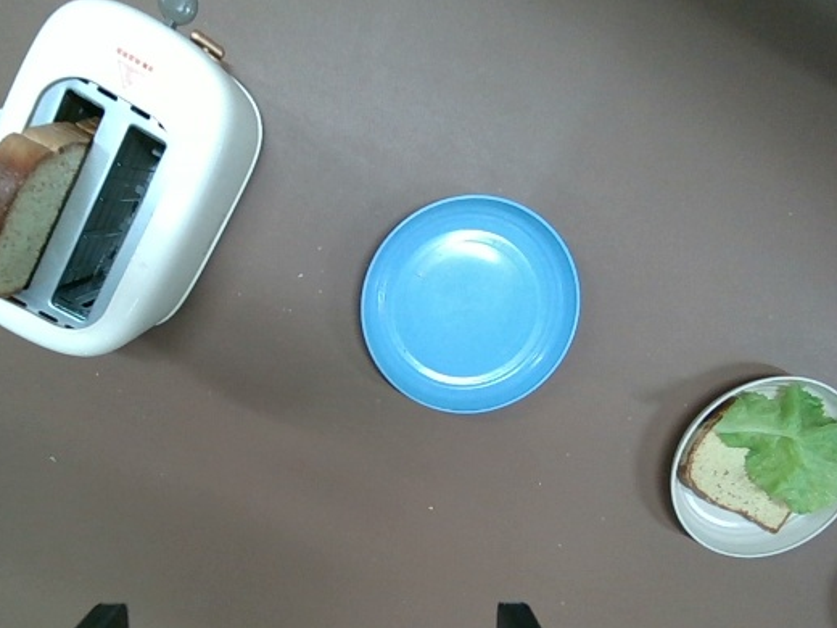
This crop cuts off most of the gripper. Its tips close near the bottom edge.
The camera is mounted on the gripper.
is the toaster at (168, 165) on the gripper's right side
(A) Yes (B) No
Answer: B
Give me the in-plane correction for aiming the gripper at the slice at (29, 176).
(A) left: 16 centimeters; up: 16 centimeters (B) left: 16 centimeters; down: 16 centimeters (C) right: 16 centimeters; up: 16 centimeters (D) right: 16 centimeters; down: 16 centimeters
Answer: A
please estimate depth for the toaster at (168, 165)
(A) 39 centimeters (B) 18 centimeters (C) 12 centimeters (D) 27 centimeters
Answer: A
How far above or below the gripper's pointing line is the toaster at (168, 165) in the wrist camera image?
(A) up: 18 centimeters (B) down: 18 centimeters
Answer: A
